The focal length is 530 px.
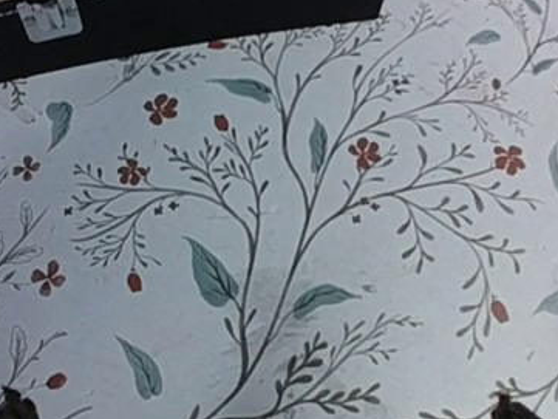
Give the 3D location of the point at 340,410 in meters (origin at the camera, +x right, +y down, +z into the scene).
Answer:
(0.023, 0.074, 0.183)

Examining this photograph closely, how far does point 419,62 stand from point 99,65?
0.541 feet

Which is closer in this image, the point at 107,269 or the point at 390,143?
the point at 107,269

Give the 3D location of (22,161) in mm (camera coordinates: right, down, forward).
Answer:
(-116, -20, 219)

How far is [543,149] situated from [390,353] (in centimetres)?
13.4

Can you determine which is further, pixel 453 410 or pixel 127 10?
pixel 127 10

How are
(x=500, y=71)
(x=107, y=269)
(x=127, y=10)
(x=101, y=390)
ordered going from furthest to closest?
(x=500, y=71) > (x=127, y=10) > (x=107, y=269) > (x=101, y=390)

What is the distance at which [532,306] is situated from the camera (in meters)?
0.206

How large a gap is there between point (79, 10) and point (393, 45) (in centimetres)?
16.0

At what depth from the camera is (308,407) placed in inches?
7.20

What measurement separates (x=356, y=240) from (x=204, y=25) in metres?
0.127

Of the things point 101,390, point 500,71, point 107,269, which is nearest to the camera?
point 101,390

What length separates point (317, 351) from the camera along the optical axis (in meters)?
0.193

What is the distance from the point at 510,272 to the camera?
0.212 meters

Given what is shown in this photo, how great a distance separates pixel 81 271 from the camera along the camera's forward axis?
0.199m

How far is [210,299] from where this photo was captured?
0.652 ft

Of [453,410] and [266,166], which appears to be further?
[266,166]

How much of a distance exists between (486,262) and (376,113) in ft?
0.282

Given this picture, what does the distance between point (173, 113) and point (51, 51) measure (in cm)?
6.9

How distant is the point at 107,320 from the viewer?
0.191m

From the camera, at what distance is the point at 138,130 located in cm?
23.1

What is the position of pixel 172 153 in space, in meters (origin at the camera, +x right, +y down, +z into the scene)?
(-0.047, -0.024, 0.226)

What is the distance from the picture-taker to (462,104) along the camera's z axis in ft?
0.828
